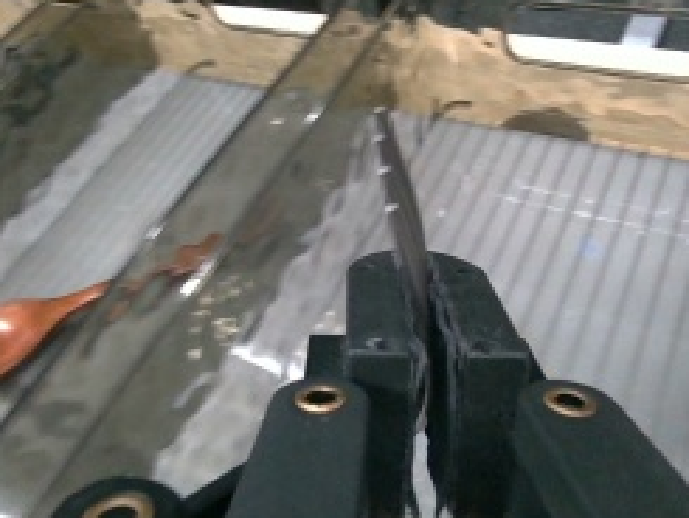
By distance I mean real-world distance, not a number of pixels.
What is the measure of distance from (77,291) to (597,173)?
0.243m

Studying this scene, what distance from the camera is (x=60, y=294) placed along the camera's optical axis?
307 mm

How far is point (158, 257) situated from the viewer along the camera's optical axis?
0.206m

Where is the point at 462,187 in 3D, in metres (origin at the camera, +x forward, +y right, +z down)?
(0.282, 0.055, -0.033)

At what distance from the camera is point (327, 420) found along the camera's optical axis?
66mm

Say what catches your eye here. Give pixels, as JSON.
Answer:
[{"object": "knife", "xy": [400, 206]}]

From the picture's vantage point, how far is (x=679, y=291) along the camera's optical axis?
0.749 feet

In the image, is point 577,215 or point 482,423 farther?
point 577,215

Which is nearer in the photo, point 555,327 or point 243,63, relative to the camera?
point 555,327

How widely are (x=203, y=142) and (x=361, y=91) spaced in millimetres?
126

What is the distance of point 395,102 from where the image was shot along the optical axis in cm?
28.4

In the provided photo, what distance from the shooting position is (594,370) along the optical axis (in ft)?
0.720

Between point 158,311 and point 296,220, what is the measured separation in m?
0.068

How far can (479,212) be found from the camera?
0.272 m

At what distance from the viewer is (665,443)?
0.199 metres

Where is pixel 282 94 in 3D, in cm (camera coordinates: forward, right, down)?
(23.6, -2.4, -6.4)

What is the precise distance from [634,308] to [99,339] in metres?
0.190

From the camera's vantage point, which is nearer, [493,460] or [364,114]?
[493,460]
